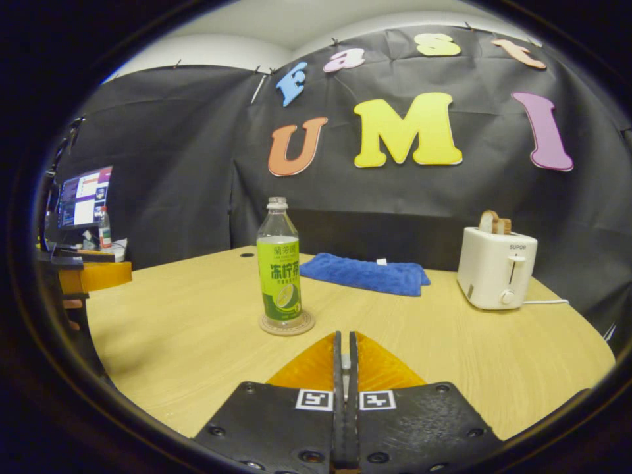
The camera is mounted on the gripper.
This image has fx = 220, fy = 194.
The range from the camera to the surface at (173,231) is eight hundred seventeen millimetres.
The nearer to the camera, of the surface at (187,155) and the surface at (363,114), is the surface at (363,114).
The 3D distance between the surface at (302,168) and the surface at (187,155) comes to six hundred eleven millimetres.
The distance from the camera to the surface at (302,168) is eight hundred twenty-five millimetres.
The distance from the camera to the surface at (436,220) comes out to five hundred thirty millimetres.
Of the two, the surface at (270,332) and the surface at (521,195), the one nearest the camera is the surface at (270,332).
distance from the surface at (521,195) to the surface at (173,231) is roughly one thousand three hundred twelve millimetres
